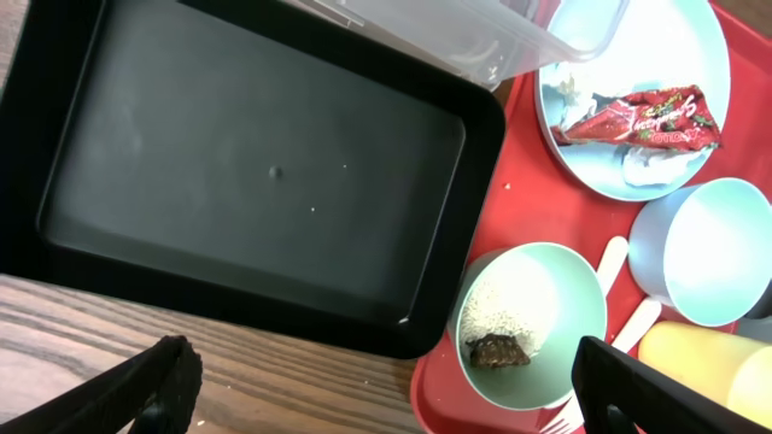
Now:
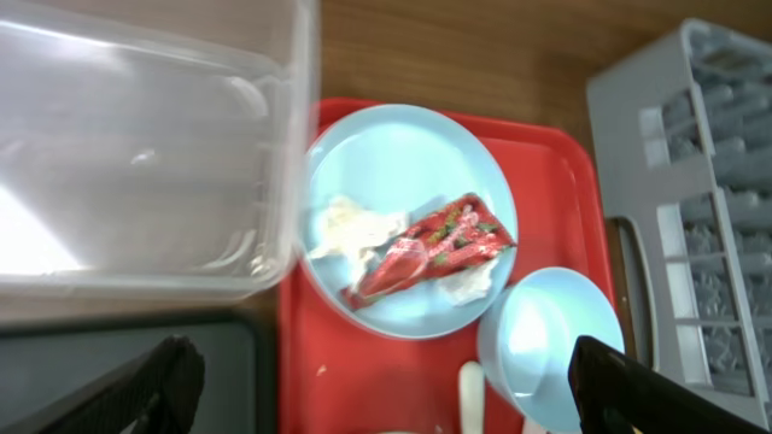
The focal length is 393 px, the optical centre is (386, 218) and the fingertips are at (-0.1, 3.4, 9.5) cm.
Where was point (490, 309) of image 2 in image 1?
[664, 198]
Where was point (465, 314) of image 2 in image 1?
[639, 192]
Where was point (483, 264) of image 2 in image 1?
[685, 152]
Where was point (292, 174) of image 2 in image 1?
out of view
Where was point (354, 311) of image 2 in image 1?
[557, 145]
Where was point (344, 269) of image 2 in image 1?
[558, 108]
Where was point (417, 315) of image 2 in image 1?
[595, 177]
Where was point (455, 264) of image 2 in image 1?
[658, 143]
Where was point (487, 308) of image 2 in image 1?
[663, 195]
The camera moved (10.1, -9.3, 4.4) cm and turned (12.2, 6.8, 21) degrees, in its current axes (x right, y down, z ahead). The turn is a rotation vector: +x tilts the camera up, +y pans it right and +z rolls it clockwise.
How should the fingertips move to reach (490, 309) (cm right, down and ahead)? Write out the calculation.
In image 1: (664, 198)
Lens distortion: small
Corrected for the turn = (664, 198) rotated by (-12.2, -6.8, -21) degrees = (588, 196)
Shift in y = 196 - 309 = -113 px
Pixels from centre = 196 - 218 = -22 px
Depth = (focal length * move down - pixels from centre * move ahead) / shift = (393 * (-9.3) - (-22) * 4.4) / (-113) = (-3654.9 - (-96.8)) / (-113) = -3558.1 / (-113) = 31.5 cm
Right of the camera = (x - centre x) * depth / focal length = (490 - 386) * 31.5 / 393 = 8.3 cm
Down from the camera = (y - centre y) * depth / focal length = (309 - 218) * 31.5 / 393 = 7.3 cm
From the fingertips = (right, down, depth) - fingertips = (8.3, 7.3, 31.5) - (-0.1, 3.4, 9.5) = (8.4, 3.9, 22.0) cm
Between the fingers? no
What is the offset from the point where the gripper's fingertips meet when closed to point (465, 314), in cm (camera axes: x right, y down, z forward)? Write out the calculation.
In image 1: (639, 192)
Lens distortion: small
Corrected for the turn = (639, 192) rotated by (-12.2, -6.8, -21) degrees = (566, 199)
Shift in y = 199 - 314 = -115 px
Pixels from centre = 199 - 218 = -19 px
Depth = (focal length * move down - pixels from centre * move ahead) / shift = (393 * (-9.3) - (-19) * 4.4) / (-115) = (-3654.9 - (-83.6)) / (-115) = -3571.3 / (-115) = 31.1 cm
Right of the camera = (x - centre x) * depth / focal length = (465 - 386) * 31.1 / 393 = 6.3 cm
Down from the camera = (y - centre y) * depth / focal length = (314 - 218) * 31.1 / 393 = 7.6 cm
From the fingertips = (right, down, depth) - fingertips = (6.3, 7.6, 31.1) - (-0.1, 3.4, 9.5) = (6.4, 4.2, 21.6) cm
Between the fingers? no
